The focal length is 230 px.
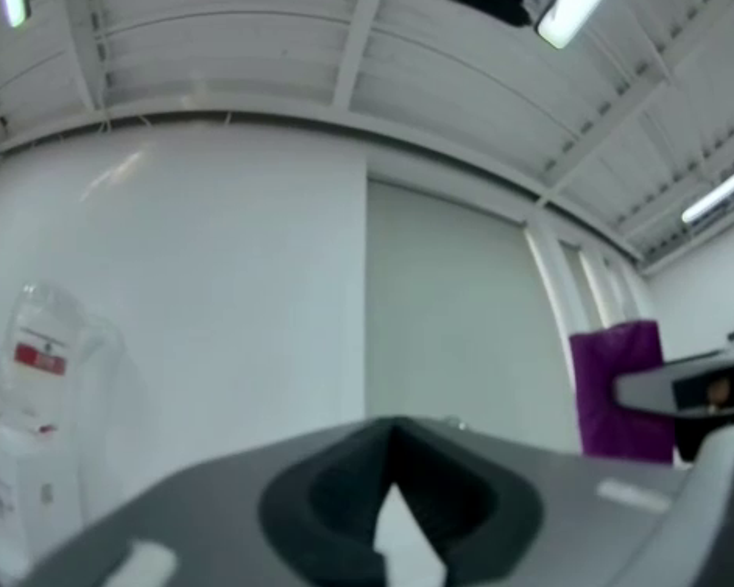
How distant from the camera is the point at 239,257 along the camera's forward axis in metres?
0.919

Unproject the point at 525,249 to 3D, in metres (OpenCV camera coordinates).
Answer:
(1.376, -0.395, 1.766)

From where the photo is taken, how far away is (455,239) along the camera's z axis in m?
1.533

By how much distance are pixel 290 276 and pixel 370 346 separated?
46.6cm

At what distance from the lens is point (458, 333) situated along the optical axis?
1.212 meters

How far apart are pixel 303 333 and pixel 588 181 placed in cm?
287.2

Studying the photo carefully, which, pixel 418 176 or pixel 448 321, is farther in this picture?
pixel 418 176

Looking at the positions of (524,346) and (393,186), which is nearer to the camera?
(524,346)

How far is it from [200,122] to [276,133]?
1.864 feet

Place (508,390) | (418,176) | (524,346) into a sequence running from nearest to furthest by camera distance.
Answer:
1. (508,390)
2. (524,346)
3. (418,176)

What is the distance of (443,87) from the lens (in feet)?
3.986

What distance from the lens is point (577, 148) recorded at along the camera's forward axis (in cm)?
135.3

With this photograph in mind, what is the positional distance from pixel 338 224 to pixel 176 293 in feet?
2.498

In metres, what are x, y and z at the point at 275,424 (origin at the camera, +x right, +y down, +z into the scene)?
(-0.311, 0.429, 0.694)

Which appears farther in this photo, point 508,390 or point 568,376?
point 568,376

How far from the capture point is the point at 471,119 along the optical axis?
138.8cm

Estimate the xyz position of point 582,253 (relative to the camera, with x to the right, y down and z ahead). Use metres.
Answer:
(2.504, -0.507, 2.098)

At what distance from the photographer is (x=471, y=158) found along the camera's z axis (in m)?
1.509

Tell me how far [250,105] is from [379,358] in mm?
1670

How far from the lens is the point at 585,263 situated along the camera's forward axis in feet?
6.732

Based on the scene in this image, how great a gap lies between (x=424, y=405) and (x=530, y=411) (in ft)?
2.448

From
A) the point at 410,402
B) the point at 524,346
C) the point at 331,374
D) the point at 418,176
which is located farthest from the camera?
the point at 418,176

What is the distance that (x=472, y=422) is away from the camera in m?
1.008
